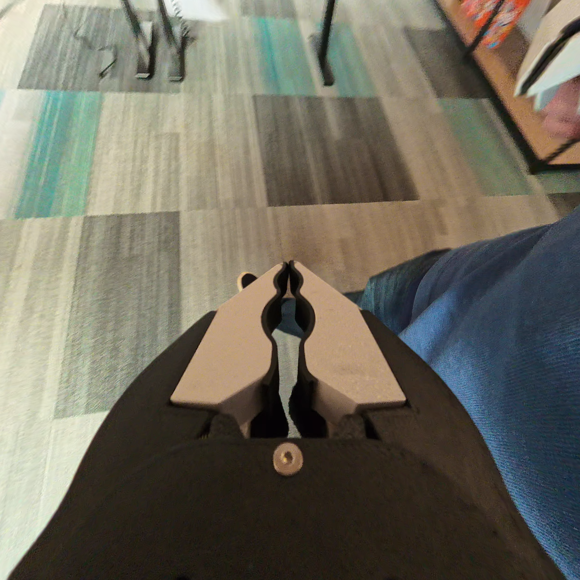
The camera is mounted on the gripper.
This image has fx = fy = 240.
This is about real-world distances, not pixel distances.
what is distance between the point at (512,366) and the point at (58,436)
1331 millimetres
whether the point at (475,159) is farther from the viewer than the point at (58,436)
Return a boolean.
True
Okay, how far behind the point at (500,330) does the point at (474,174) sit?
1426 millimetres
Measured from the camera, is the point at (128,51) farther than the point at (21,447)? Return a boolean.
True
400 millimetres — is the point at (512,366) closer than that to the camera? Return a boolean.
True
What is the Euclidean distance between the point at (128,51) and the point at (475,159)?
2450 millimetres
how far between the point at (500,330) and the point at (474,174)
1945 millimetres
